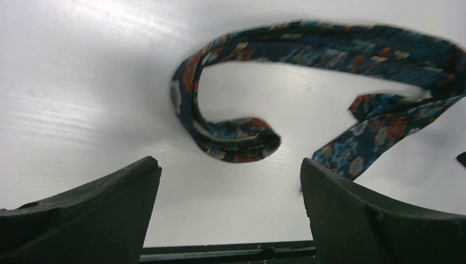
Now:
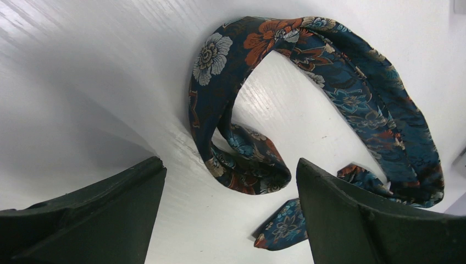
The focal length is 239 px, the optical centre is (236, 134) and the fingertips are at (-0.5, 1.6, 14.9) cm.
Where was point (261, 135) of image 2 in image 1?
[247, 118]
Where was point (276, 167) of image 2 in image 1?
[268, 134]
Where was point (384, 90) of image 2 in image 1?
[324, 35]
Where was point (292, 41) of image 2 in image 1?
[213, 59]
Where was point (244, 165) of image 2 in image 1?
[246, 144]
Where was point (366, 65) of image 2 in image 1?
[287, 32]
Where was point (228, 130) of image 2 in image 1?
[210, 129]
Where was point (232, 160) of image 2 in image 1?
[235, 144]
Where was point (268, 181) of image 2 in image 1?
[269, 146]
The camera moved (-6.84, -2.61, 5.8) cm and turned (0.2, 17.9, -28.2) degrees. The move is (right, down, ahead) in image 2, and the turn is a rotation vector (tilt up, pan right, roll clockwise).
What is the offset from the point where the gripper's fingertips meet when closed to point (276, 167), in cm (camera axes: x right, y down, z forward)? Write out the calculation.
Same point in image 1: (268, 134)
Lens distortion: small
Corrected for the turn = (268, 134) rotated by (-0.2, -17.9, 28.2) degrees = (192, 132)
Parallax in x = 192 − 276 = -84 px
Pixels from centre = 192 − 236 = -44 px
Depth = (focal length × move right − pixels from centre × move ahead) ÷ parallax = (239 × (-6.84) − (-44) × 5.8) ÷ (-84) = (-1634.76 − (-255.2)) ÷ (-84) = -1379.56 ÷ (-84) = 16.4 cm
Right of the camera = (x − centre x) × depth ÷ focal length = (276 − 236) × 16.4 ÷ 239 = 2.7 cm
Down from the camera = (y − centre y) × depth ÷ focal length = (167 − 134) × 16.4 ÷ 239 = 2.3 cm
Offset = (right, down, depth) − fingertips = (2.7, 2.3, 16.4) − (-0.5, 1.6, 14.9) = (3.2, 0.7, 1.5) cm
Between the fingers? maybe
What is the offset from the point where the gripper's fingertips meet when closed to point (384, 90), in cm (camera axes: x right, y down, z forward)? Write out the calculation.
Same point in image 1: (324, 35)
Lens distortion: small
Corrected for the turn = (324, 35) rotated by (-0.2, -17.9, 28.2) degrees = (281, 76)
Parallax in x = 281 − 384 = -103 px
Pixels from centre = 281 − 236 = 45 px
Depth = (focal length × move right − pixels from centre × move ahead) ÷ parallax = (239 × (-6.84) − 45 × 5.8) ÷ (-103) = (-1634.76 − 261) ÷ (-103) = -1895.76 ÷ (-103) = 18.4 cm
Right of the camera ≈ 11.6 cm
Down from the camera ≈ -3.4 cm
Offset = (right, down, depth) − fingertips = (11.6, -3.4, 18.4) − (-0.5, 1.6, 14.9) = (12.1, -5.0, 3.5) cm
Between the fingers? no
